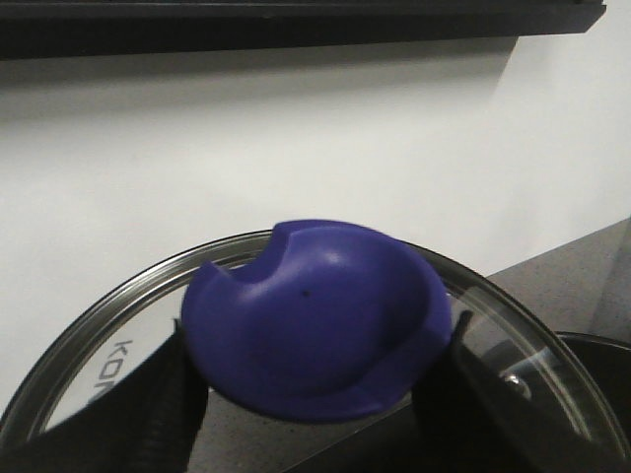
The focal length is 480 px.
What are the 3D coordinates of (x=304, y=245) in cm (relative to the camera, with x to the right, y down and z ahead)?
(-0.3, 0.7, 12.5)

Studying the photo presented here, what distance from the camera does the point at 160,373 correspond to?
0.277 feet

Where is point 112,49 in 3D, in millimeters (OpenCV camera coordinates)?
(-95, -78, 230)

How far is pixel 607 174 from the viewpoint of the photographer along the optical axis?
67.9cm

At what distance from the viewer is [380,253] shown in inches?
4.88

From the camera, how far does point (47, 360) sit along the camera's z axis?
0.524 feet

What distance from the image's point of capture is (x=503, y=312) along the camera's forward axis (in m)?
0.181

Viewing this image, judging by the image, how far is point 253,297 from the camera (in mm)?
115

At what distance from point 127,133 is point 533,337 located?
9.84 inches

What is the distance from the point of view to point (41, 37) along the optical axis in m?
0.211

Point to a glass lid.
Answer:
[89, 335]

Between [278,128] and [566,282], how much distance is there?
1.449 feet

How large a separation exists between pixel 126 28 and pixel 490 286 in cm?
19.5

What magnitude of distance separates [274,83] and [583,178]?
19.30 inches

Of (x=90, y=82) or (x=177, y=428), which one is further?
(x=90, y=82)

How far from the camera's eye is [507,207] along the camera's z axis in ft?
1.889

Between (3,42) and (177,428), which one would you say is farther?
(3,42)

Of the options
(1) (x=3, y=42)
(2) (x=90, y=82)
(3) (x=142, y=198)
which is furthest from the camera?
(3) (x=142, y=198)
